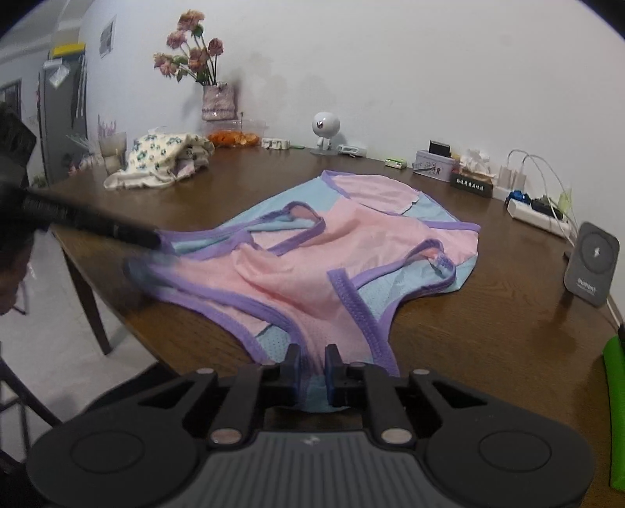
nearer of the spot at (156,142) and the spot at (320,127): spot at (156,142)
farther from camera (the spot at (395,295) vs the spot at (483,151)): spot at (483,151)
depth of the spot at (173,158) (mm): 496
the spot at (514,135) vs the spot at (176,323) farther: spot at (514,135)
